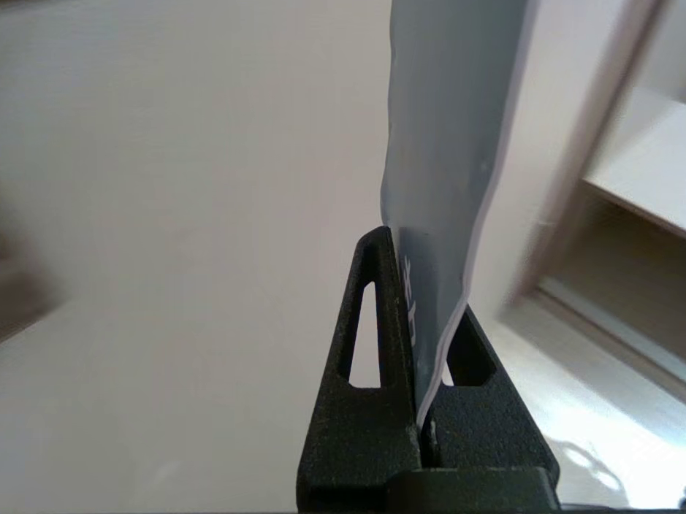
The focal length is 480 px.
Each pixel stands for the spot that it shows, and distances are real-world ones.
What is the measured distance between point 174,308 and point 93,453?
0.445ft

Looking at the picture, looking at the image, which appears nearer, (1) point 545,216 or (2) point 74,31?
(2) point 74,31

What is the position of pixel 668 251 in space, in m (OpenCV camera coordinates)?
(0.891, -0.015, 1.285)

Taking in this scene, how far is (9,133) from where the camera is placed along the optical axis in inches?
8.99

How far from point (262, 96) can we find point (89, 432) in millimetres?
280

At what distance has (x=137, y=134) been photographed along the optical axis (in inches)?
10.79

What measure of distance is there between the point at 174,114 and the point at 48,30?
76 mm

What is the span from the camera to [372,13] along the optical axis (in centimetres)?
35.4

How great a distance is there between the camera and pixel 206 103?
0.295 m

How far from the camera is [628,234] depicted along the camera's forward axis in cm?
131.4

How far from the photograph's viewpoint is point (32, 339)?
0.952 ft

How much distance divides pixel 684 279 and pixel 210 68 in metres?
1.391

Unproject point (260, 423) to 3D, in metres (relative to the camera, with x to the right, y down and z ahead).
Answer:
(-0.094, 0.191, 0.551)

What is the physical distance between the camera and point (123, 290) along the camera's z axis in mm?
322

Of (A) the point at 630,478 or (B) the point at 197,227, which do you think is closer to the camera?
(B) the point at 197,227

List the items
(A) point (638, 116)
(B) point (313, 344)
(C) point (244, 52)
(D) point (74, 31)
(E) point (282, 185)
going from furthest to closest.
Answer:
1. (A) point (638, 116)
2. (B) point (313, 344)
3. (E) point (282, 185)
4. (C) point (244, 52)
5. (D) point (74, 31)

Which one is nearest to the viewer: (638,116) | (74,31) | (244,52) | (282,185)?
(74,31)

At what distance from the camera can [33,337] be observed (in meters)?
0.290

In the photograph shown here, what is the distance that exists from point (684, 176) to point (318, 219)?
0.914m

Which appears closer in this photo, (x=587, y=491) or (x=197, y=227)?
(x=197, y=227)

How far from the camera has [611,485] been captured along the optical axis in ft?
3.314

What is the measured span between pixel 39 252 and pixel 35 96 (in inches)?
3.35

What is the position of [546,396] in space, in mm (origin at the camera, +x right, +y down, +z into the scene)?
(486, 332, 1126)
